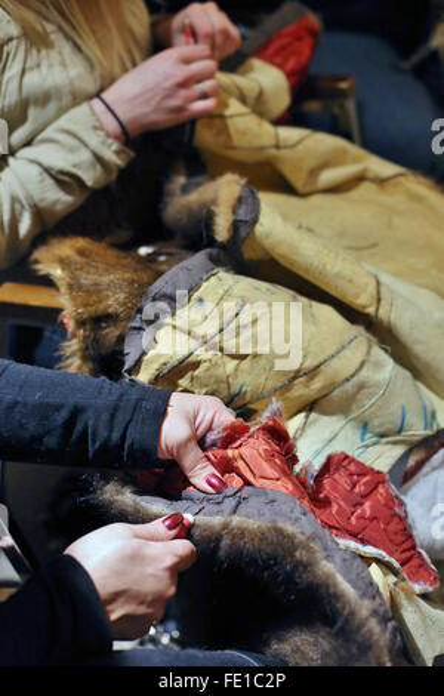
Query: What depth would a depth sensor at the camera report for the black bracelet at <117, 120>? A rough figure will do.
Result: Roughly 928 mm.
